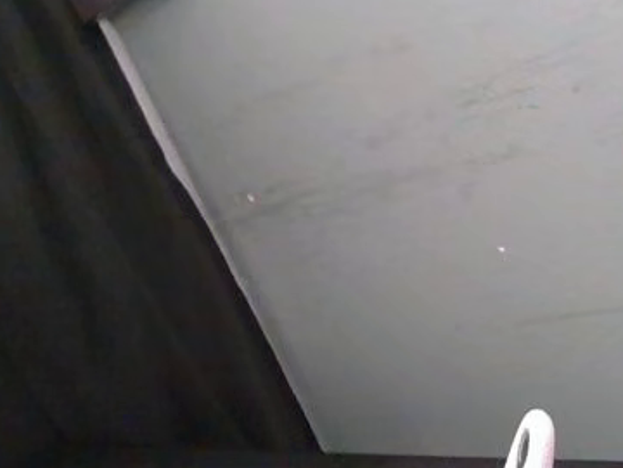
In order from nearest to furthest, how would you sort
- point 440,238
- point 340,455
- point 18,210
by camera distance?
point 340,455 → point 440,238 → point 18,210

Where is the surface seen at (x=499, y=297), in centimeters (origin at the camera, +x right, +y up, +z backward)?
(21.4, -7.2, -76.5)

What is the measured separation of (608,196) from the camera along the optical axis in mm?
648

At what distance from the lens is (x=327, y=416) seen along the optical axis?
3.368ft

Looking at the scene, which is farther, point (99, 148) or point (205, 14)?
point (99, 148)

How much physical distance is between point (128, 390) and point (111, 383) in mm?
26

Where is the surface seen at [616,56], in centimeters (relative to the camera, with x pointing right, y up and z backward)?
(27.1, 15.8, -59.4)

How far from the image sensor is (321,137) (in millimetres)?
819

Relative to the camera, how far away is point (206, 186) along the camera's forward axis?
97.4 cm

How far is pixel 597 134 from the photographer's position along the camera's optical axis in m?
0.631

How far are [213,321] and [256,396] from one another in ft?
0.420

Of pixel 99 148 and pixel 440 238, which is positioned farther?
pixel 99 148

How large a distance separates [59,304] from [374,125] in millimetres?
491

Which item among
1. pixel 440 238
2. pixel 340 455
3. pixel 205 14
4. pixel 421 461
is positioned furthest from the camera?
pixel 205 14

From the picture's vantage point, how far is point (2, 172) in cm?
89.9

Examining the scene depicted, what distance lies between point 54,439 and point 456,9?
2.447ft

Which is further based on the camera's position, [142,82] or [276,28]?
[142,82]

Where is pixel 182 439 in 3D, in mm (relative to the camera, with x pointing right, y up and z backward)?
(-188, -300, -998)

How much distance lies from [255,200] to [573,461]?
1.975 feet

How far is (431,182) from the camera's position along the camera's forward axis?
0.755 m

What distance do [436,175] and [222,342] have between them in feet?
1.370

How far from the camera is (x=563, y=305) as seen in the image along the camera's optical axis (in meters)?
0.723

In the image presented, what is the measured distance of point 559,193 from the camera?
67.4 cm
